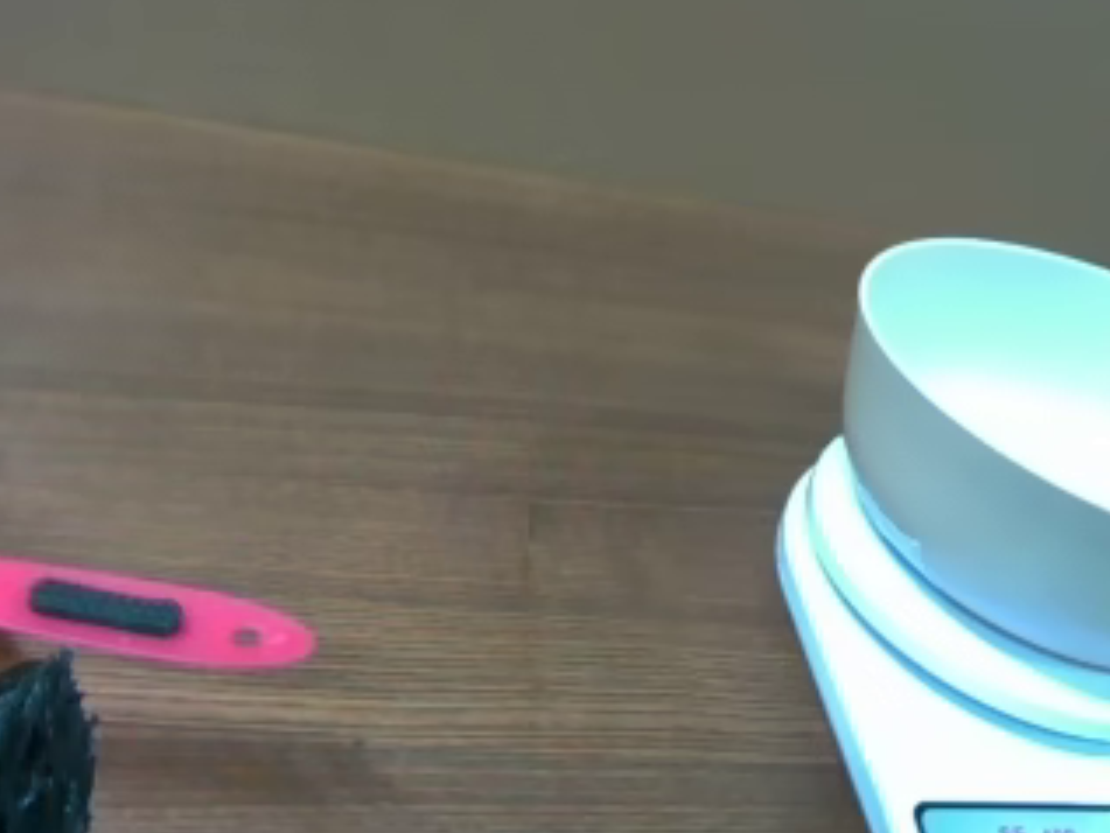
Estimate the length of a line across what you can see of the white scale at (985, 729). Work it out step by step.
True size ≈ 7.2 cm
Edges: (845, 754), (1082, 668)
Apparent size = sqrt((1082 - 845)^2 + (754 - 668)^2) = 252 px
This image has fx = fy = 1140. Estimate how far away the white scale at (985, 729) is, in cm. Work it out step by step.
Distance from the camera = focal length * true size / apparent size = 1140 * 7.2 / 252 = 32.6 cm
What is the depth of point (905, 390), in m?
0.306
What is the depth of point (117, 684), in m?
0.287
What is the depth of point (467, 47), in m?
0.591
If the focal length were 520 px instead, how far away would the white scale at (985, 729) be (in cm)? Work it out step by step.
Distance from the camera = focal length * true size / apparent size = 520 * 7.2 / 252 = 14.9 cm
